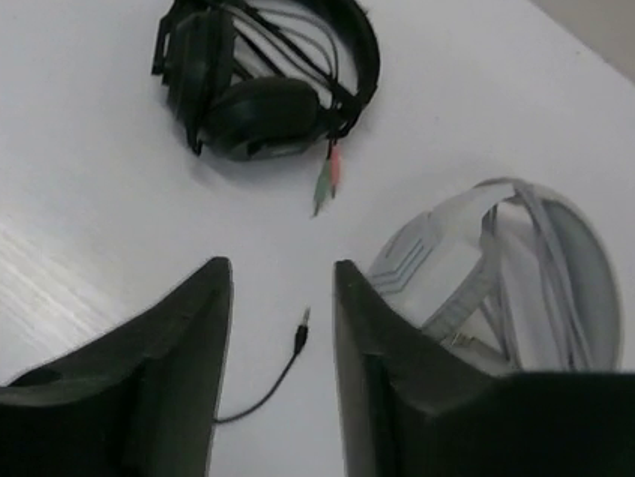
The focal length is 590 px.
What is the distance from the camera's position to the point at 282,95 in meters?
0.40

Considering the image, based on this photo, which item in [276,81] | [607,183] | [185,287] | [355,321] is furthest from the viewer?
[607,183]

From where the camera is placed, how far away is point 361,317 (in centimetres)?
10.4

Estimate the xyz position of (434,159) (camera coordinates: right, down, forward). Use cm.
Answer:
(10.0, -6.8, 50.4)

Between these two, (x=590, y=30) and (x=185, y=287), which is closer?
(x=185, y=287)

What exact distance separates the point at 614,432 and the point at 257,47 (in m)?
0.45

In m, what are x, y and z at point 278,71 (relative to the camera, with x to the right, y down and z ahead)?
(-0.030, -0.129, 0.446)

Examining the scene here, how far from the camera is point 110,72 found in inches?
17.21

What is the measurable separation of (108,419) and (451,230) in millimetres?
357

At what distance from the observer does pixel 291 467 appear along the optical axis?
40.6cm

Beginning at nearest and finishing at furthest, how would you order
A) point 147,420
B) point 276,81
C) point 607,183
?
point 147,420, point 276,81, point 607,183

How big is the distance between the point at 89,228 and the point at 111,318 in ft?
0.21

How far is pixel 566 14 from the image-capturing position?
1.901 feet

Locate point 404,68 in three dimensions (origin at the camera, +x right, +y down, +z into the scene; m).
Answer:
(0.078, -0.153, 0.521)

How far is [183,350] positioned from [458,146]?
0.46 m

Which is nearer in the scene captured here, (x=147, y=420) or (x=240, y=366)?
(x=147, y=420)

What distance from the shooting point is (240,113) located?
1.275 feet

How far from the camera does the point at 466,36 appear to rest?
552 millimetres

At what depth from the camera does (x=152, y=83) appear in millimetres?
445

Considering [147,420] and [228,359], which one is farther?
[228,359]

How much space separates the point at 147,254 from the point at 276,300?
9.8cm

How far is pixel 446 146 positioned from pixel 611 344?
0.666ft

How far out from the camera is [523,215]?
19.77 inches
